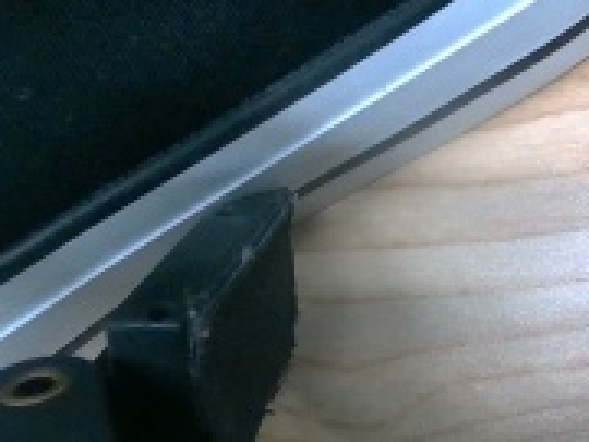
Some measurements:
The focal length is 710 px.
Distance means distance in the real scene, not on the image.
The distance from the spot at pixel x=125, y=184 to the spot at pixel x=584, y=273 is 6.7 cm.
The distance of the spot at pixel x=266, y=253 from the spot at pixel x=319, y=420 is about 3.3 cm.
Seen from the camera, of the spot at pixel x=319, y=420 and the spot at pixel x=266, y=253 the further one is the spot at pixel x=319, y=420.
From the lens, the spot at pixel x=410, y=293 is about 10.8 cm away.
